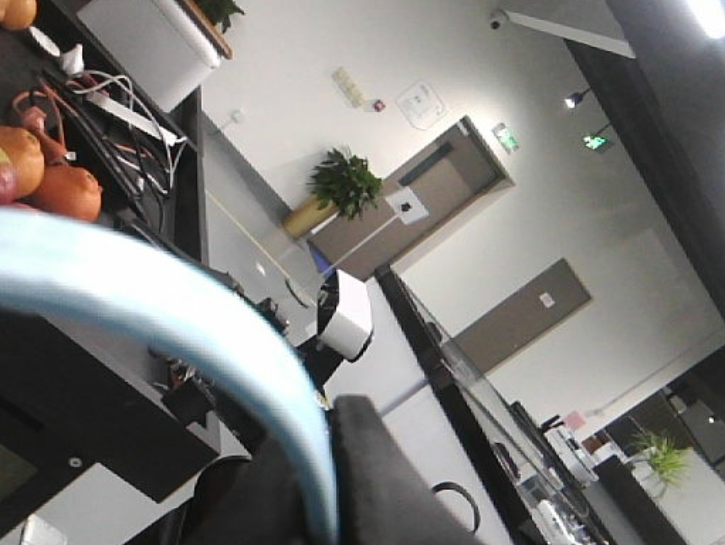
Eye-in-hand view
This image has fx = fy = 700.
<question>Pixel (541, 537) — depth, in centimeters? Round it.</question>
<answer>That's 204 centimeters.</answer>
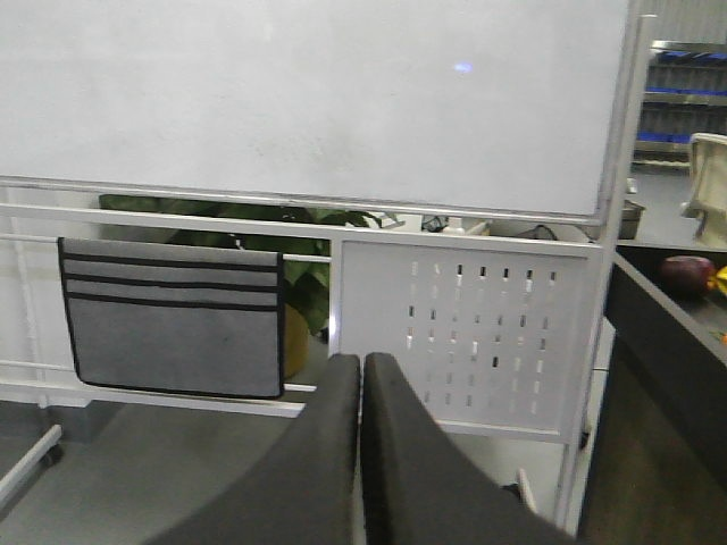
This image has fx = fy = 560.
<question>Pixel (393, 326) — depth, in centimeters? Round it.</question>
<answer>That's 103 centimeters.</answer>
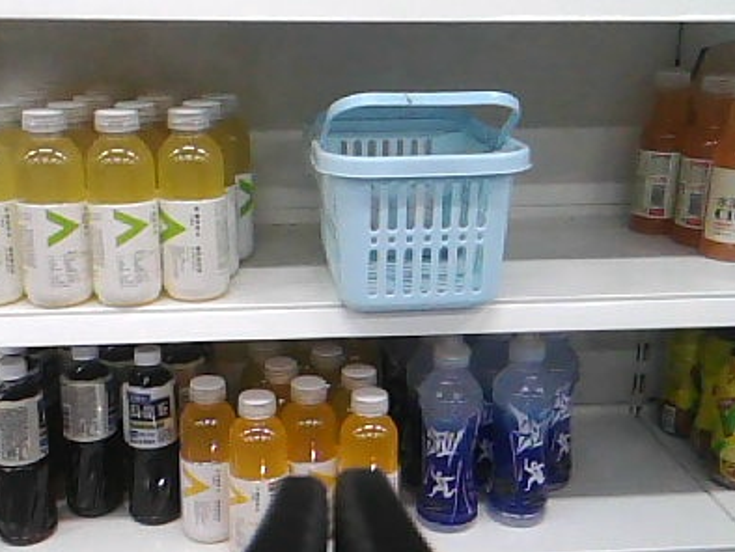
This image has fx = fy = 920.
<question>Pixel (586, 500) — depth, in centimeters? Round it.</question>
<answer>That's 113 centimeters.</answer>
